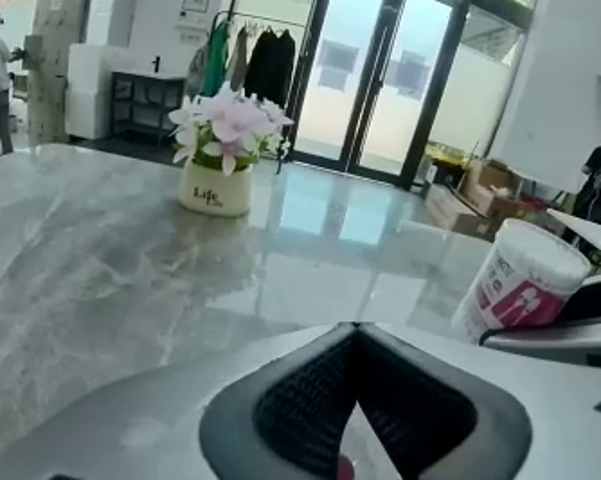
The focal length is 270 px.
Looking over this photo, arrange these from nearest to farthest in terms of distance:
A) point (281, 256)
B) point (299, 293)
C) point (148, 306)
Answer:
point (148, 306) → point (299, 293) → point (281, 256)

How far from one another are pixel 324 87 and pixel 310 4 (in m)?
0.941

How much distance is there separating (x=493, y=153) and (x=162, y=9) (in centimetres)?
418.4

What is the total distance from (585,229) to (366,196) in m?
2.051

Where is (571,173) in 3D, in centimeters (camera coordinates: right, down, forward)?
(362.3, -76.8, 249.3)

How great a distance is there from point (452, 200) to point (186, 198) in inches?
102.66

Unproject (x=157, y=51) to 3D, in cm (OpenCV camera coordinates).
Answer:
(-162.9, -192.9, 239.5)

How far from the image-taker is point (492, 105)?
8.243ft

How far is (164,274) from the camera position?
0.313m

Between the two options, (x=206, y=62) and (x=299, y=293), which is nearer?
(x=299, y=293)

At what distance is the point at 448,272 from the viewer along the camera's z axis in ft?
1.378

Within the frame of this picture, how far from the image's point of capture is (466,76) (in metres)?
2.404

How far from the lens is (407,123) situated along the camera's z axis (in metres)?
2.812

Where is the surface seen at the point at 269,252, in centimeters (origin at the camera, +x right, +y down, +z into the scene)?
(-4.4, 1.8, 39.0)

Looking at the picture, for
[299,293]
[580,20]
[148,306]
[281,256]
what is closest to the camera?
[148,306]

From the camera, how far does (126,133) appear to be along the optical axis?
2.770 m

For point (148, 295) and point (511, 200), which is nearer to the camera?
point (148, 295)

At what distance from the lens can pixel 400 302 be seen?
0.343 metres

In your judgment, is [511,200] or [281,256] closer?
[281,256]

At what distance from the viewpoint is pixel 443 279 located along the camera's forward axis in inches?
15.69

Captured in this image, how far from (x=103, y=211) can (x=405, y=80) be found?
3161 mm

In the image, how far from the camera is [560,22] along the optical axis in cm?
160.7

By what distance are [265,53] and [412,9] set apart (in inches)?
67.95
